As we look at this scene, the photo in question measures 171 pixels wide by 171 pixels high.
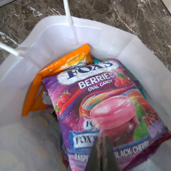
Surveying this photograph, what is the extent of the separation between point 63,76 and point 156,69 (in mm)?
121

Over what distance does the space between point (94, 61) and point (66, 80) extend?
6.0 cm

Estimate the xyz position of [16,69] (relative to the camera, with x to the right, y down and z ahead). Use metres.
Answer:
(-0.066, -0.015, 0.113)

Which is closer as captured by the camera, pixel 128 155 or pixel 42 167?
pixel 128 155

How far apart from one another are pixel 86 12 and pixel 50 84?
0.358 meters

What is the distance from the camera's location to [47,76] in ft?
0.527

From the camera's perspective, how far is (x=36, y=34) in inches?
4.30

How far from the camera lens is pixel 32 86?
0.152 meters

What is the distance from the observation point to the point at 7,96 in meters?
0.119

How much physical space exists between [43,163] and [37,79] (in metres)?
0.101

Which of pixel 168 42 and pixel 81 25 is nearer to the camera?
pixel 81 25

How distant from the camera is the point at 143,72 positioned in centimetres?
13.4

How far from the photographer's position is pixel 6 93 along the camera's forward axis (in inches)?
4.60

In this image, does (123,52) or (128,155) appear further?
(123,52)

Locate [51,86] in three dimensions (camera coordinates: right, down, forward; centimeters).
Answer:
(-4.4, 0.1, 14.7)

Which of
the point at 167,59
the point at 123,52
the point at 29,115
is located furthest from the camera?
the point at 167,59

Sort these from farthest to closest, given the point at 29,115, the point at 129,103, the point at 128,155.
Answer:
the point at 29,115 → the point at 129,103 → the point at 128,155

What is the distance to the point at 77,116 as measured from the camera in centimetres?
11.8

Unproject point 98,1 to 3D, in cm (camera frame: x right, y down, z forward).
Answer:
(5.4, -31.3, 39.2)

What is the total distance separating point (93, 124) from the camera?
11.0 cm

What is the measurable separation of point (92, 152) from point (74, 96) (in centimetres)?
6.7

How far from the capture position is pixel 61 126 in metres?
0.122

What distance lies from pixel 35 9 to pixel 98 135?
17.53 inches
